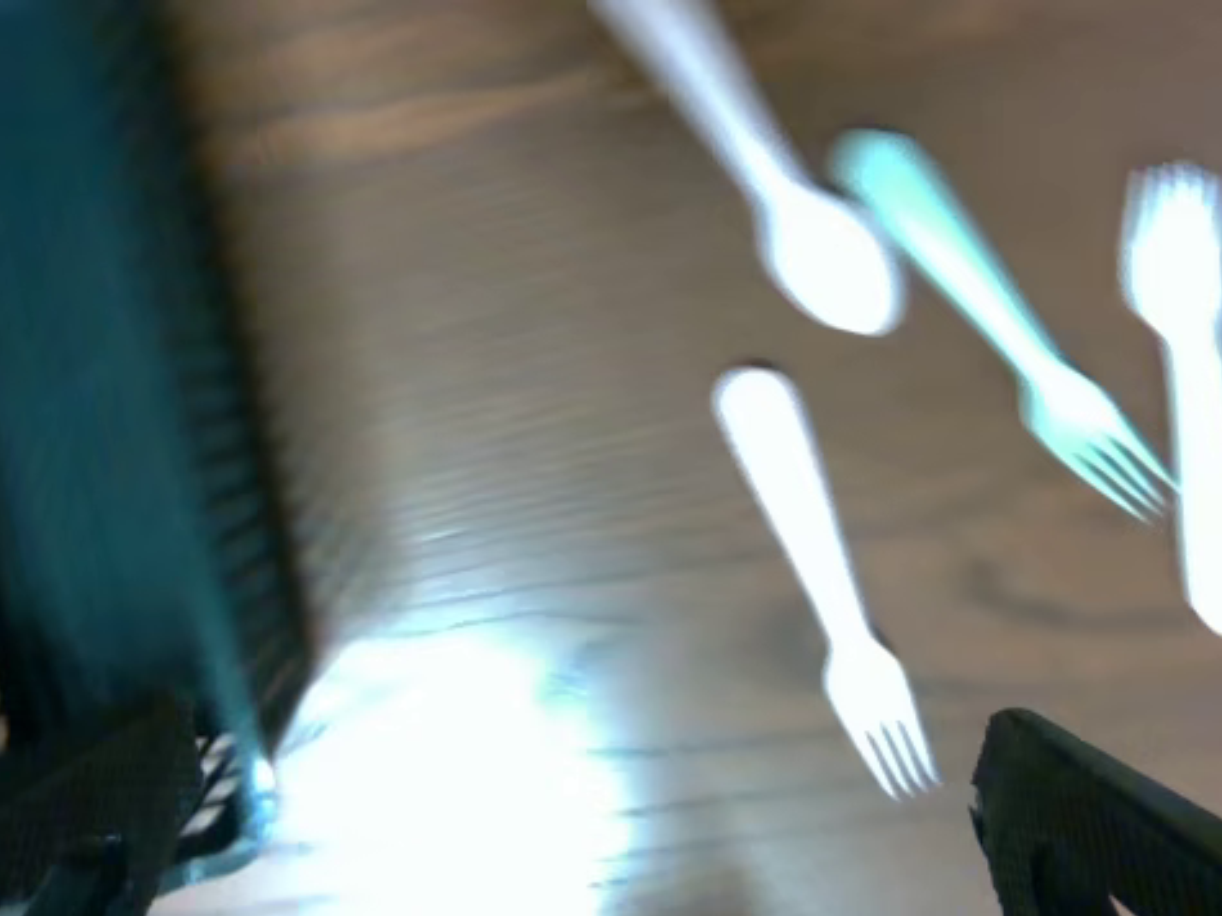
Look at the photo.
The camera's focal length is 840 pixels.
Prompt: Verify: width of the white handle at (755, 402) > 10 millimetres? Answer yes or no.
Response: Yes

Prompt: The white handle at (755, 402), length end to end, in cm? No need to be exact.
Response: 11 centimetres

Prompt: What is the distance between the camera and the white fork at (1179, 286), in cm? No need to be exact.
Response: 29 centimetres

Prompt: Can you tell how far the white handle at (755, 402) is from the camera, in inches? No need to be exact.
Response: 12 inches

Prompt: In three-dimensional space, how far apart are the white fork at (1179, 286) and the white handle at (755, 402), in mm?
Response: 154 millimetres

